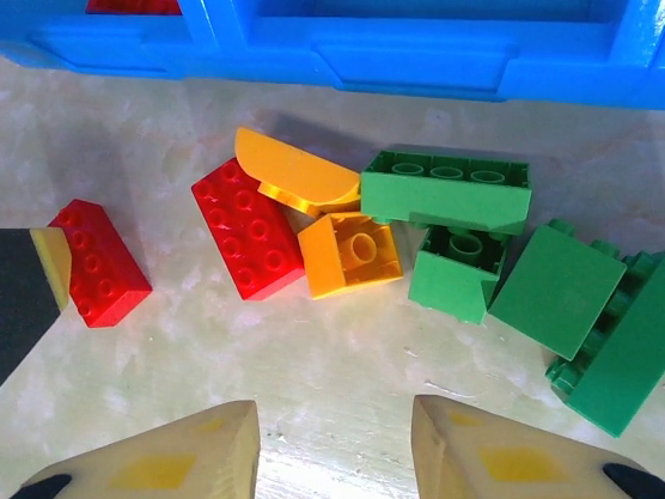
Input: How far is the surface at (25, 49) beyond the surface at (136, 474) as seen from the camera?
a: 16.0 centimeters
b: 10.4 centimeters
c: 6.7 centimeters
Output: a
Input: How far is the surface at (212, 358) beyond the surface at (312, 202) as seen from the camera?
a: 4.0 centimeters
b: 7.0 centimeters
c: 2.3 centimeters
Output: a
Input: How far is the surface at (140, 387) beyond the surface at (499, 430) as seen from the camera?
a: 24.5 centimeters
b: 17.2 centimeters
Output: b
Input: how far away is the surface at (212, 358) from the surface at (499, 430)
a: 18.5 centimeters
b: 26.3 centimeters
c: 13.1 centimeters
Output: a
